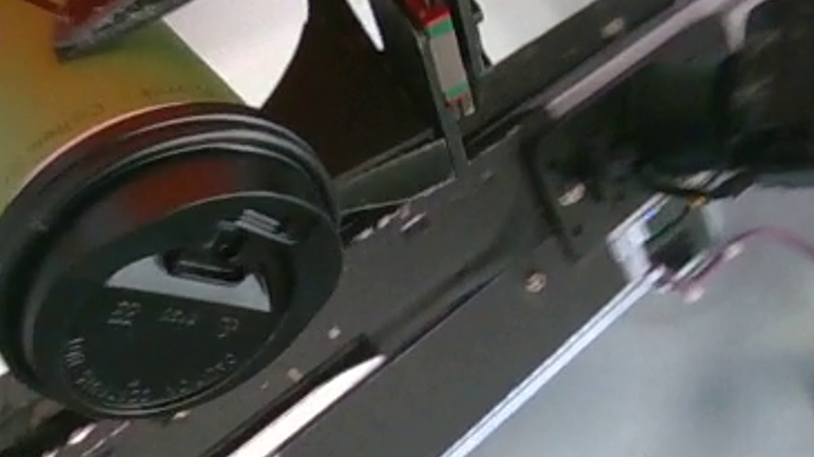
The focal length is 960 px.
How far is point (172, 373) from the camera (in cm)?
23.6
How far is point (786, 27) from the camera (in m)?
0.454
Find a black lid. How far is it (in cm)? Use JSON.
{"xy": [159, 264], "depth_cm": 20.6}
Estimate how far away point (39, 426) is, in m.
0.378
